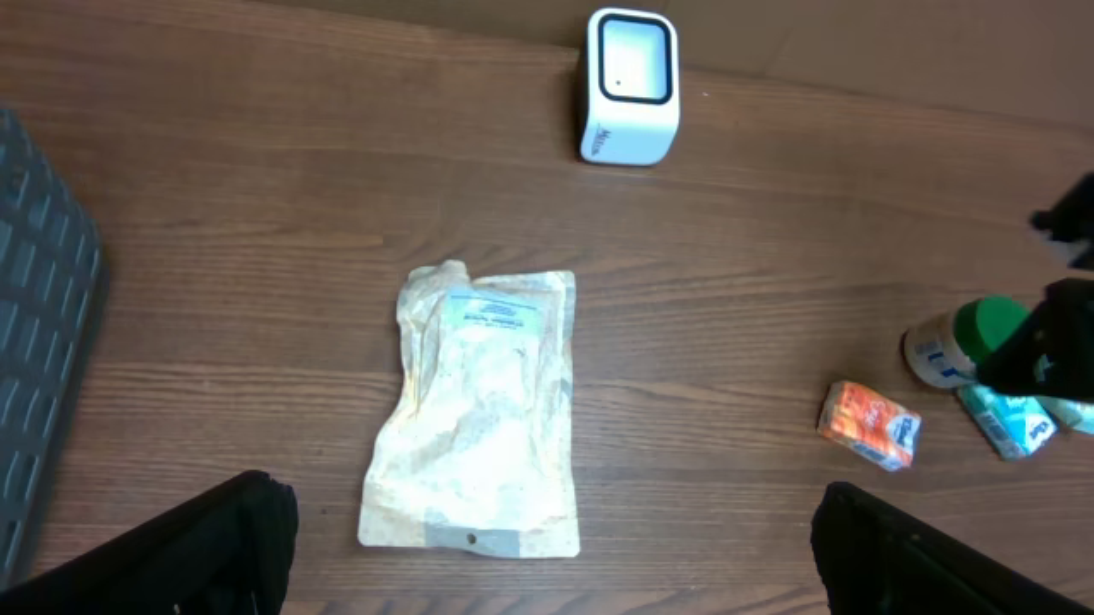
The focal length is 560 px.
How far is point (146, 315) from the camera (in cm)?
41.8
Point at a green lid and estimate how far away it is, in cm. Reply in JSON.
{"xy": [988, 318], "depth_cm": 47.8}
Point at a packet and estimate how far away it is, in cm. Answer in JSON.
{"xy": [867, 421], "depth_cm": 48.0}
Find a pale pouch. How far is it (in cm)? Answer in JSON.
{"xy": [469, 479], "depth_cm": 39.7}
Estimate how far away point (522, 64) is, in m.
0.59
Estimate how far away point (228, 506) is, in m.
0.08
